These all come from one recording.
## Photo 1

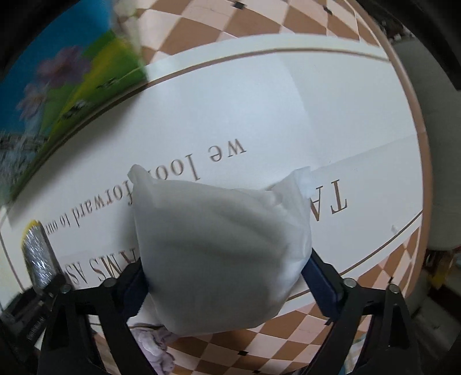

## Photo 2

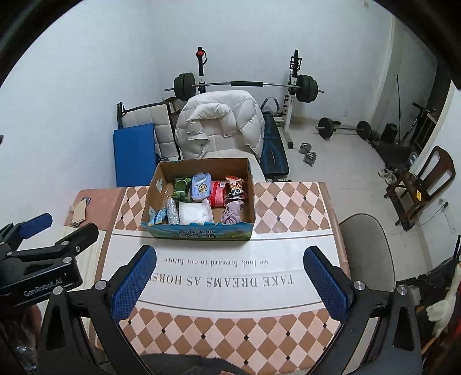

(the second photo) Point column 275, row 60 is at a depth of 155.1 cm.
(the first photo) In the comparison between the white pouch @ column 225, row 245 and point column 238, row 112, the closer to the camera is the white pouch @ column 225, row 245.
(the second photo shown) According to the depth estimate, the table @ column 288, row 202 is 62.8 cm from the camera.
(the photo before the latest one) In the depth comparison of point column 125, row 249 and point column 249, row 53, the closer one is point column 249, row 53.
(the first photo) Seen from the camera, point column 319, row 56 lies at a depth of 10.2 cm.
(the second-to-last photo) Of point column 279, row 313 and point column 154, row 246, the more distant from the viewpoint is point column 279, row 313.
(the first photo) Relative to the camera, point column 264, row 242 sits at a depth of 8.8 cm.
